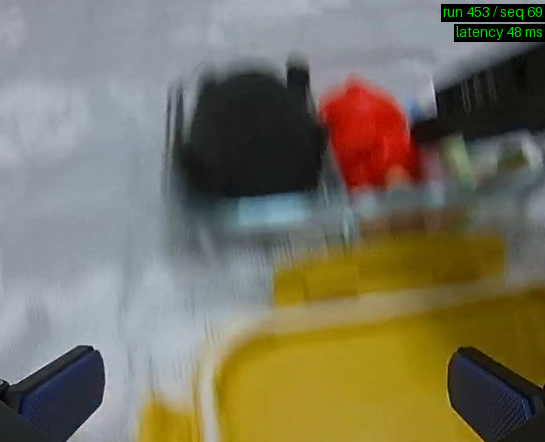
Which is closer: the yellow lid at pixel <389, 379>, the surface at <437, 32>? The yellow lid at pixel <389, 379>
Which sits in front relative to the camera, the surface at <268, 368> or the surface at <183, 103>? The surface at <268, 368>
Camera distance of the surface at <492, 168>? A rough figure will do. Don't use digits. Two hundred forty-four millimetres
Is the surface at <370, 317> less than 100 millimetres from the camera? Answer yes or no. No
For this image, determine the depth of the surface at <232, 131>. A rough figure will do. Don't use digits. Two hundred fifty-eight millimetres
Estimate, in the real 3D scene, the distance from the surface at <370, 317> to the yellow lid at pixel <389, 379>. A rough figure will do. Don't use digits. Twenty-nine millimetres
